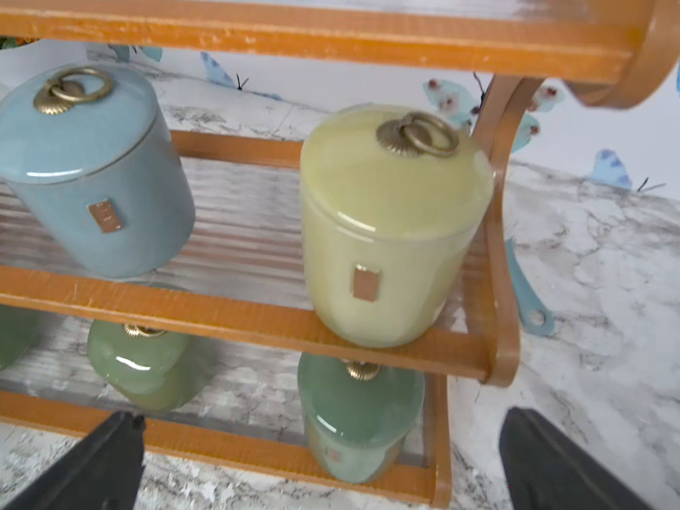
**Question:** Determine whether the gripper is lined up with the green canister at (361, 399) to a tolerance of 1.7 in. Answer in JSON.
**Answer:** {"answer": false}

**Question:** How far should the hand move laterally to line up with the blue canister at (77, 143)? Answer in inches. A rough figure will do. Answer in JSON. Count right as positive.
**Answer:** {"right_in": -4}

**Question:** Say whether the arm needs to shift left or right to align with the pale yellow canister at (395, 176). Answer in JSON.
**Answer:** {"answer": "right"}

**Question:** In the hand cam, gripper up or down to aim squarely at the blue canister at (77, 143)? Answer in JSON.
**Answer:** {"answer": "up"}

**Question:** how much further does the gripper need to advance to be level with the pale yellow canister at (395, 176)
Answer in inches. A rough figure will do. Answer in JSON.
**Answer:** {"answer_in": 3}

